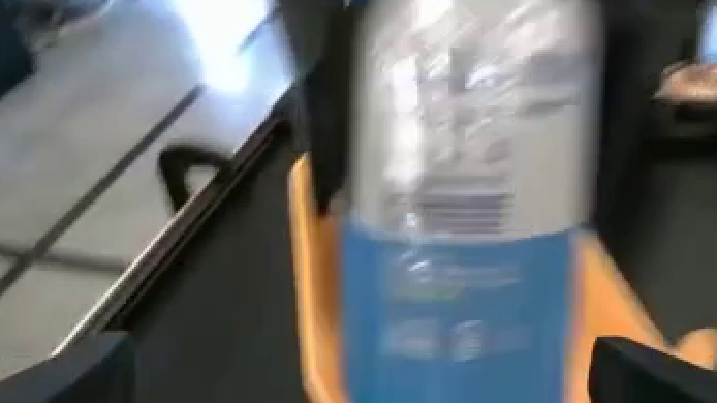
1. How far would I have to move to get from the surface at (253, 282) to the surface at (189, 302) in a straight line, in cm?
Just about 5.8 cm.
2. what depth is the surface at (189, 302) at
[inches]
It's about 22.4 in away.
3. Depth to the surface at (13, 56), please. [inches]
Looks like 146.4 in.
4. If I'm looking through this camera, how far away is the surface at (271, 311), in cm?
About 54.6 cm from the camera.
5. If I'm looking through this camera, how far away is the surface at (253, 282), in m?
Approximately 0.581 m.
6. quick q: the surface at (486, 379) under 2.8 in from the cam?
no
